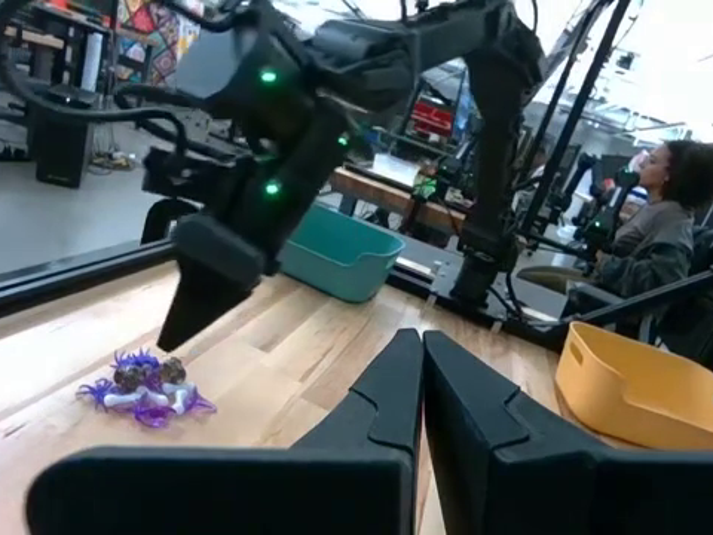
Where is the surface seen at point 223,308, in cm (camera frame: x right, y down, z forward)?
(-9.1, 2.8, 33.4)

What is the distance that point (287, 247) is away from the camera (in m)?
0.66

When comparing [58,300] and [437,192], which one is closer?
[58,300]

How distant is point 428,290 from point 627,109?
15.803 feet

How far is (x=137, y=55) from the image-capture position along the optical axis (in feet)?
17.93

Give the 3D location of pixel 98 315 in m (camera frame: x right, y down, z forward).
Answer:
(-0.231, 0.044, 0.443)

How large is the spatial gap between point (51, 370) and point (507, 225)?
1.855 ft

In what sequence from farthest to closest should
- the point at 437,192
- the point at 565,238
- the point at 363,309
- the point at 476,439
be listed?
the point at 565,238 > the point at 437,192 > the point at 363,309 > the point at 476,439

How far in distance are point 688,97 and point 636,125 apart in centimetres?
49.8

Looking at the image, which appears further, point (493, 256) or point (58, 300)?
point (493, 256)

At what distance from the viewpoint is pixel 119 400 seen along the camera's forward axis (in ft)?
1.14

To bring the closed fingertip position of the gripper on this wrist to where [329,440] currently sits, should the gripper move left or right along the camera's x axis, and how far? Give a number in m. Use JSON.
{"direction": "left", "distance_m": 0.019}

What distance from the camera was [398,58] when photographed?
0.35 m

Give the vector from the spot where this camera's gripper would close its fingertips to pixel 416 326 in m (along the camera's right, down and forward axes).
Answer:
(0.067, 0.060, 0.547)

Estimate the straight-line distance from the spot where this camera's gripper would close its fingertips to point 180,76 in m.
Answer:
0.27

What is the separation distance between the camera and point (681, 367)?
60.9cm

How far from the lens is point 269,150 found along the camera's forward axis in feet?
1.11

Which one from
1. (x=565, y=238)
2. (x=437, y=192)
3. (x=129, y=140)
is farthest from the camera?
(x=129, y=140)

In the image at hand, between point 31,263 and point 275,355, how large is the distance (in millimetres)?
2242

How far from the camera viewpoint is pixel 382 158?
2423 millimetres

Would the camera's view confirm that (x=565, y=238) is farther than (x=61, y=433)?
Yes

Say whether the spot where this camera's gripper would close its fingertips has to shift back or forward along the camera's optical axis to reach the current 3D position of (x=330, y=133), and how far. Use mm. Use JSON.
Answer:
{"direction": "forward", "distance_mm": 230}

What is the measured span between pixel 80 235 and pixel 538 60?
2.74 metres

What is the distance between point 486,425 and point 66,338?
0.42 meters

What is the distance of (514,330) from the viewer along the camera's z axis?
738mm

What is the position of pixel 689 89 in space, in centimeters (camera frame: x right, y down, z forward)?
(315.0, -167.7, 434.6)

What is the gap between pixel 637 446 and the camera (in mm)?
516
